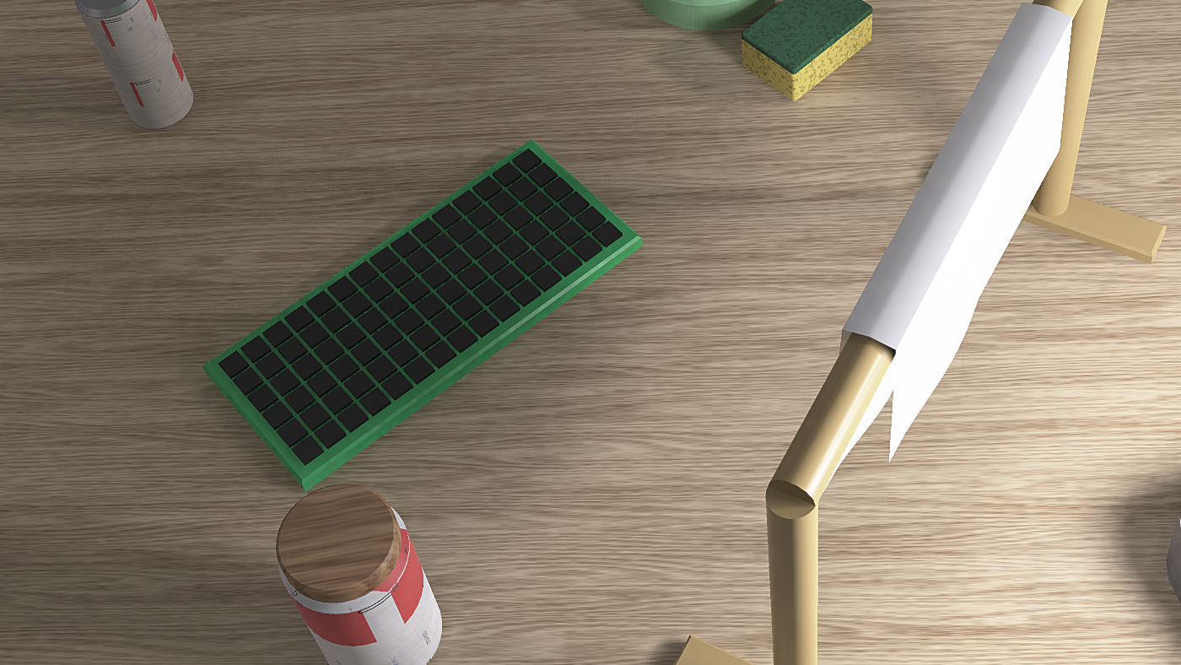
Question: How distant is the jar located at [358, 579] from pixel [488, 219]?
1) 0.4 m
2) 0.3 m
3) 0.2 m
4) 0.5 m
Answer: 1

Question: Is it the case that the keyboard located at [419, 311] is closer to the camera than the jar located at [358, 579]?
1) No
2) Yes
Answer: 1

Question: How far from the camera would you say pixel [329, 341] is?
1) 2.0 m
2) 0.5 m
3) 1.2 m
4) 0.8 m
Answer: 3

